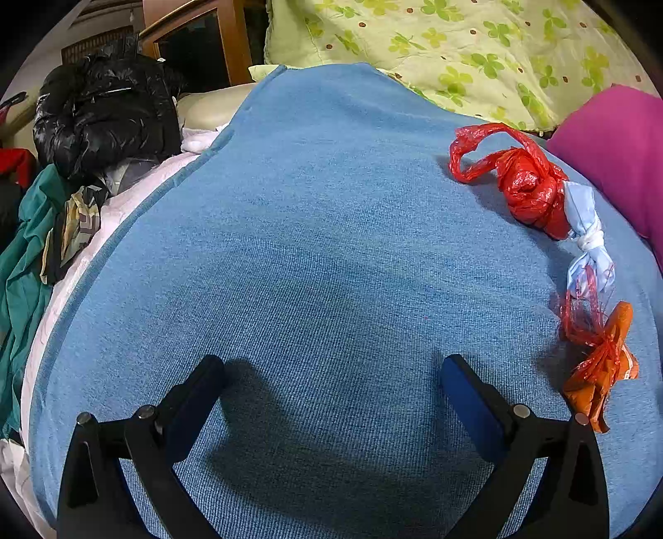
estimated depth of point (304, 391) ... 10 centimetres
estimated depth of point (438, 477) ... 7 centimetres
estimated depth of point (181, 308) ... 13 centimetres
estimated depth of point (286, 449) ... 8 centimetres
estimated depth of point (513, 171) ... 14 centimetres
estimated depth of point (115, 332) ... 12 centimetres
